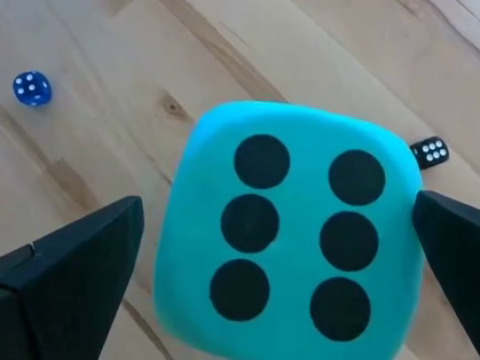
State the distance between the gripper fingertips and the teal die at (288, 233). 6 mm
